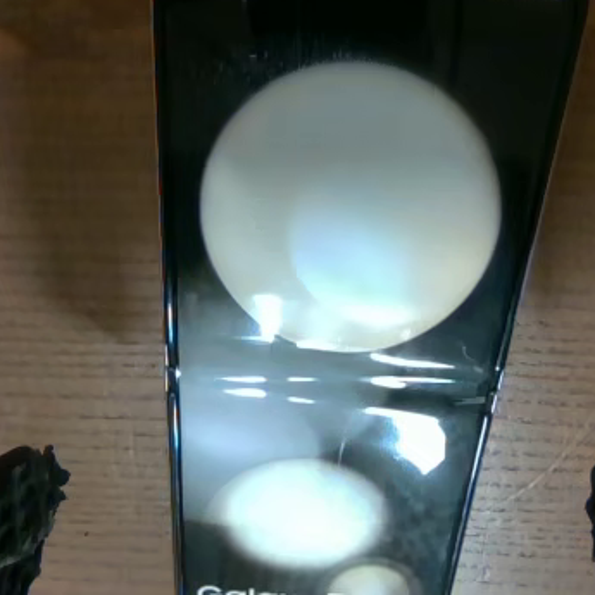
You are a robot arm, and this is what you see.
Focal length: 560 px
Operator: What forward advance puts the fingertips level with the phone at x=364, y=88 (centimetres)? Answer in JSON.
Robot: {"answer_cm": 2.9}
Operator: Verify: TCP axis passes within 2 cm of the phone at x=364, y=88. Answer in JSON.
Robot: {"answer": false}
